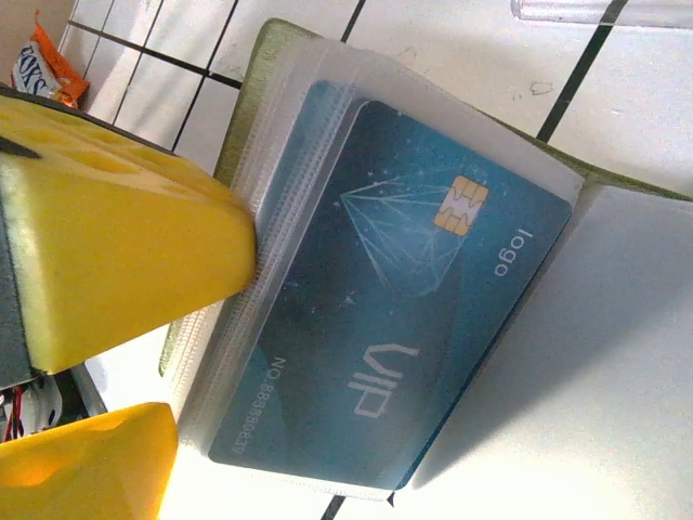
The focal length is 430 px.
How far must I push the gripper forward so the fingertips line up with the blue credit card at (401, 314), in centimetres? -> 1.1 centimetres
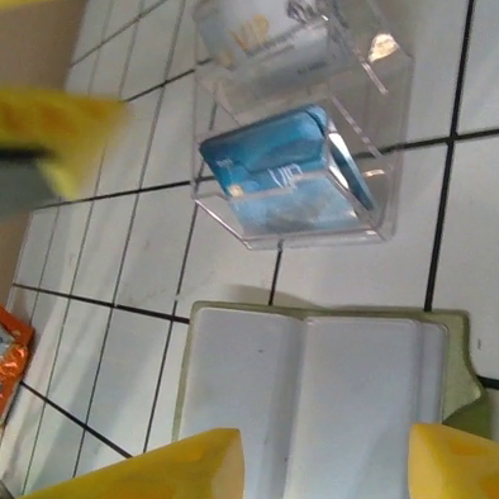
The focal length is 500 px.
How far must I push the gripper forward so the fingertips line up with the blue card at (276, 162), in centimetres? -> 16.6 centimetres
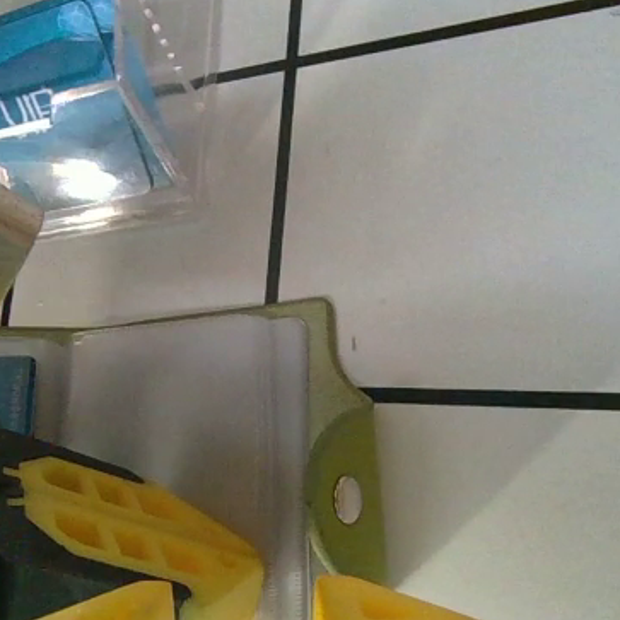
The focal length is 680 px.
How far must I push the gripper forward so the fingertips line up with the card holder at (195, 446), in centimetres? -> 8.4 centimetres
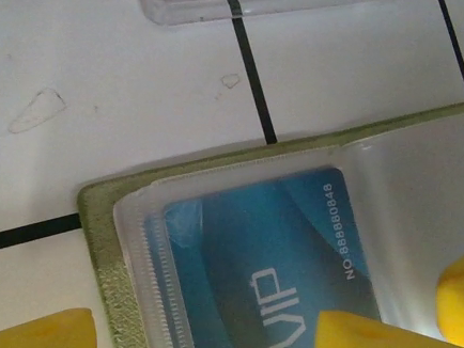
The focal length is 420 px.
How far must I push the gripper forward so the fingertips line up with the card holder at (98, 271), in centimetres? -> 1.4 centimetres
